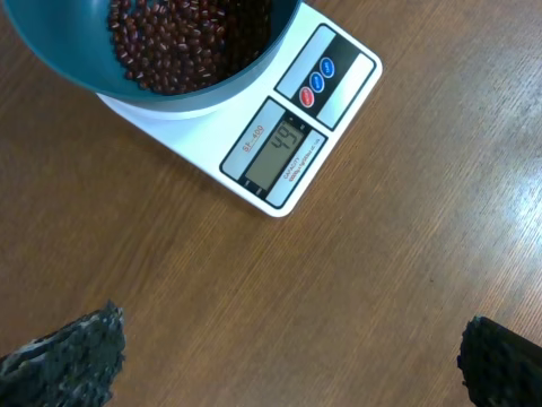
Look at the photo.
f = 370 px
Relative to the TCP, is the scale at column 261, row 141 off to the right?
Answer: Nope.
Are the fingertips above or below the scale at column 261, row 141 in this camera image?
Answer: Below.
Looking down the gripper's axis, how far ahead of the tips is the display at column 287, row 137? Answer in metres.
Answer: Approx. 0.202 metres.
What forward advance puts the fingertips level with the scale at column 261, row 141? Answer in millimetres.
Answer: Approx. 198 millimetres.
